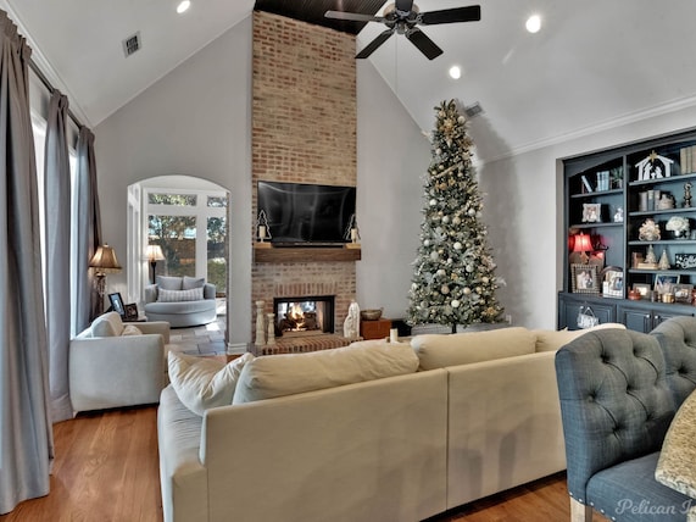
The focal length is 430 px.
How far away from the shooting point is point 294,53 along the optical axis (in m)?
6.07

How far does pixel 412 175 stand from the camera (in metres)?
6.96

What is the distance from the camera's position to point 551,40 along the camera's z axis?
176 inches

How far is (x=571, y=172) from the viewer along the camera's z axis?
5.51m

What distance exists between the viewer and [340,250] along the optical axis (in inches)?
245

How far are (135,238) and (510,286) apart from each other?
6.69 meters

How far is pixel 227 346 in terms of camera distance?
5897mm

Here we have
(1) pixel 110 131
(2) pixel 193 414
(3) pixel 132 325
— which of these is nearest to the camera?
(2) pixel 193 414

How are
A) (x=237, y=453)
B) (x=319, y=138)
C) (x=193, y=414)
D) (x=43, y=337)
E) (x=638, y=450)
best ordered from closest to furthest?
(x=638, y=450), (x=237, y=453), (x=193, y=414), (x=43, y=337), (x=319, y=138)

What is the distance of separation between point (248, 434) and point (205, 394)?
38 cm

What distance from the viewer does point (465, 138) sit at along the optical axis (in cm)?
586

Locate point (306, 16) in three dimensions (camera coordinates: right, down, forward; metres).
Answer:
(-0.57, -3.40, 5.95)

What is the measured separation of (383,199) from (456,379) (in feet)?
15.9

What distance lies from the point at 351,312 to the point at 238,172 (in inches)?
97.9

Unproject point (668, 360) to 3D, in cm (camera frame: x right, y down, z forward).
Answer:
(123, 38, 160)

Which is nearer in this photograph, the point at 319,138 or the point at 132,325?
the point at 132,325

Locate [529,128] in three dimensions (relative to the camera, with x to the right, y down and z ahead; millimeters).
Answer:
(2434, -1771, 5643)

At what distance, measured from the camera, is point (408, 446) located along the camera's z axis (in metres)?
2.01

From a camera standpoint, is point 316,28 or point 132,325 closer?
point 132,325

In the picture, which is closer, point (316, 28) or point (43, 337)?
point (43, 337)

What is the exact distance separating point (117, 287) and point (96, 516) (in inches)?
150

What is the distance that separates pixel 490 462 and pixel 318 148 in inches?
195

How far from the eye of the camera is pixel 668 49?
384cm
